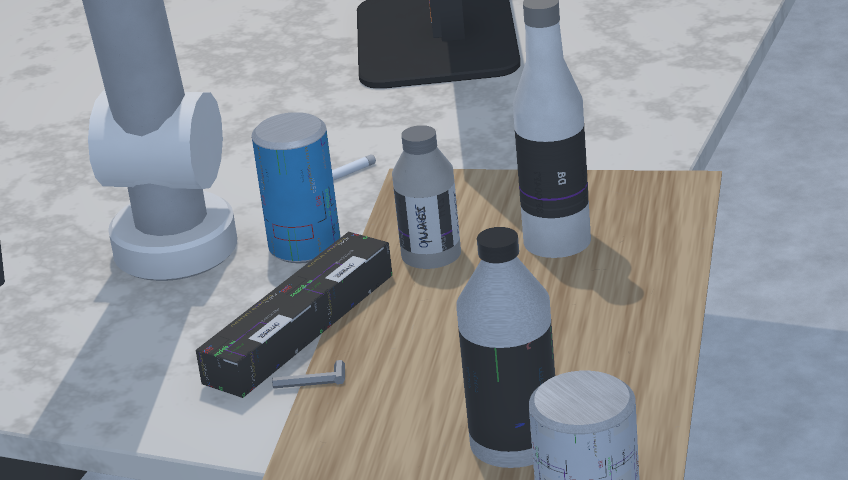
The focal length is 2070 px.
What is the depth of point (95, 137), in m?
1.800
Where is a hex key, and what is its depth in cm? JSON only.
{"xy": [312, 378], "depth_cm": 166.9}
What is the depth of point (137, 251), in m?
1.831
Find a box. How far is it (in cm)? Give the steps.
Position in the image: (293, 314)
Edge pixels: (276, 288), (314, 338)
Apparent span = √((314 - 276)² + (338 - 288)²) = 63 px
True span ≈ 5.4 cm
Depth = focal length · true span / apparent span = 2070 · 5.4 / 63 = 177.4 cm
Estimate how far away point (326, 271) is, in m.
1.758
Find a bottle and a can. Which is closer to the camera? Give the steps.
Bottle: pixel (503, 349), depth ≈ 149.9 cm
Can: pixel (296, 186), depth ≈ 180.5 cm
Comparison: 149.9 < 180.5
Answer: bottle
